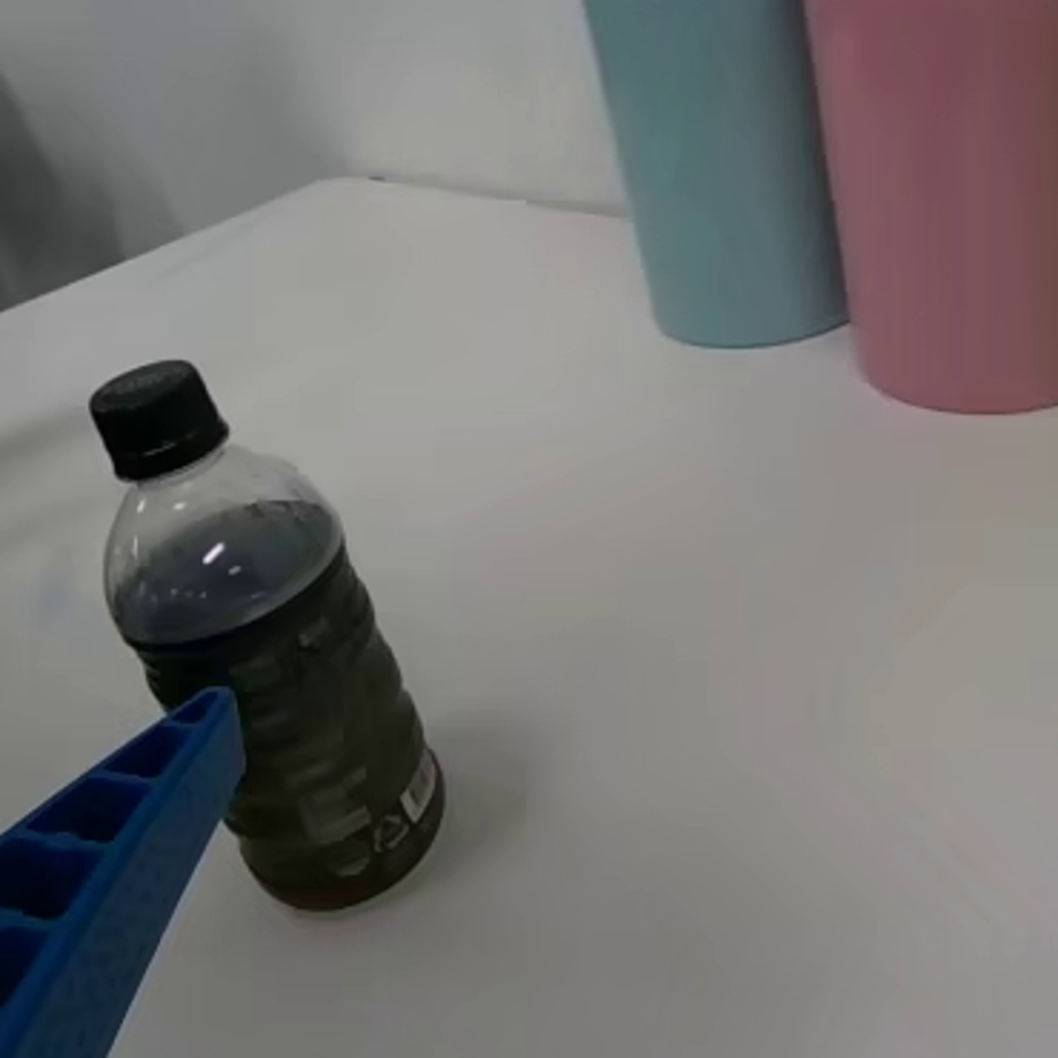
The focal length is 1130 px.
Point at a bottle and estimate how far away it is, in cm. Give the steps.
Position in the image: (264, 647)
Edge pixels: (150, 685), (358, 581)
Apparent size = √((358 - 150)² + (685 - 581)²) = 233 px
True size ≈ 6.5 cm
Distance = focal length × true size / apparent size = 1130 × 6.5 / 233 = 31.5 cm
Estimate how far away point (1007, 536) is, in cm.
46.8
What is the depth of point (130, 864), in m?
0.108
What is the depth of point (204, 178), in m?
1.467
